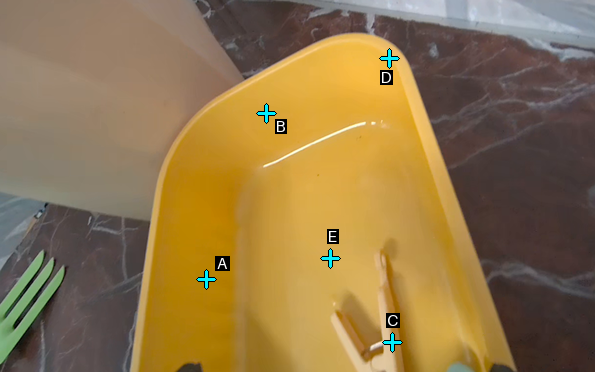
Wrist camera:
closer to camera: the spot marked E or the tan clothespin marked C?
tan clothespin marked C

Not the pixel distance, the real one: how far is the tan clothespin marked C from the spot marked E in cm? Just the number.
6

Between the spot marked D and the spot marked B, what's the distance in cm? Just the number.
9

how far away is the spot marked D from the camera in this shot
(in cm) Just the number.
16

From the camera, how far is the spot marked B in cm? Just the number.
23

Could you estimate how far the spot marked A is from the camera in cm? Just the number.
21

